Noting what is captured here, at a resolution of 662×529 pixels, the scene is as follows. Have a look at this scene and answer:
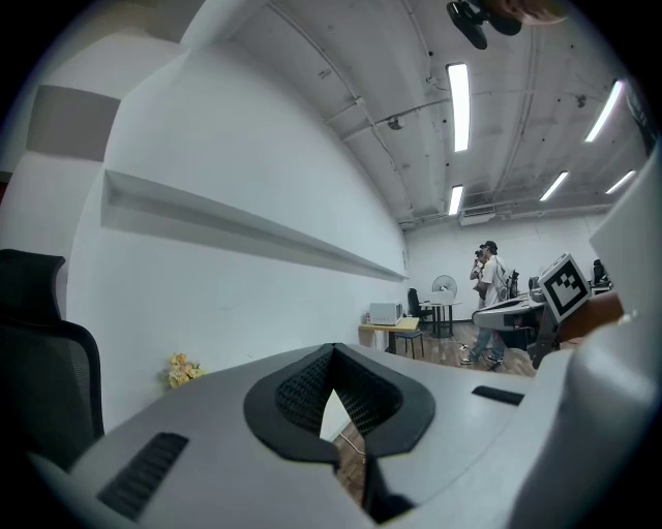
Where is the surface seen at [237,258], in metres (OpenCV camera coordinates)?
(-0.498, -0.028, 0.751)

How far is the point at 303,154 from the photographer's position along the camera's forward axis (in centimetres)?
108.6

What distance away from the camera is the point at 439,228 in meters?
4.602

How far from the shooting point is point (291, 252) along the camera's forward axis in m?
1.075

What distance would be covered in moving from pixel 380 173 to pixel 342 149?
1.087 meters

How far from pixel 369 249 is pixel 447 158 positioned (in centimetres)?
265.6

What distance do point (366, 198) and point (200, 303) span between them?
7.591 ft

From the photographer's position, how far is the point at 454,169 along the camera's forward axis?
2564 mm

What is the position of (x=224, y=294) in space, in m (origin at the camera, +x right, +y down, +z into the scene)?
(-0.521, 0.151, 0.669)

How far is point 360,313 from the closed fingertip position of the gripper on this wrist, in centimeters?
183.9

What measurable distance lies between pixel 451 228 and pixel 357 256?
4.692m

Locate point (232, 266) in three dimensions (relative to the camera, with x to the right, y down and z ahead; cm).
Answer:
(-50.9, 1.0, 72.1)

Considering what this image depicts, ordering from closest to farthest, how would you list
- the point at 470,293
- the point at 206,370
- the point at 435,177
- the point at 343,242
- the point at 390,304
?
the point at 206,370, the point at 343,242, the point at 390,304, the point at 435,177, the point at 470,293

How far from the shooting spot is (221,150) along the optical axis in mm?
551

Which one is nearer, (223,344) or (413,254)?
(223,344)

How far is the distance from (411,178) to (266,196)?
128.51 inches

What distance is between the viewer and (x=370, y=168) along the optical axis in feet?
8.210

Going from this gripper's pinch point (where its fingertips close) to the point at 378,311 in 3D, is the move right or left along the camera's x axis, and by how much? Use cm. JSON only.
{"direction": "right", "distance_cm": 51.7}

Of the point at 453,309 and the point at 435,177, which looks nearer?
the point at 435,177

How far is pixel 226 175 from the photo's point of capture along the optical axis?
57.4 centimetres

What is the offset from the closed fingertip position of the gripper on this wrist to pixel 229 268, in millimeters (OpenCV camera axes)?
(-526, -33, 597)

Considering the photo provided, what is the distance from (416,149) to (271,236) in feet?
9.233

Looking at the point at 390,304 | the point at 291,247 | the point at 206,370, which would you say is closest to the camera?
the point at 206,370

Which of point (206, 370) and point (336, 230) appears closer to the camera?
point (206, 370)

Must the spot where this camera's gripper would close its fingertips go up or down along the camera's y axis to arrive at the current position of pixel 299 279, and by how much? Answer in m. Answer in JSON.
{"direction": "down", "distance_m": 0.057}

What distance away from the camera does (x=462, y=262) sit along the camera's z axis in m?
3.996

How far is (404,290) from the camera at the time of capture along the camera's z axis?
4.348m
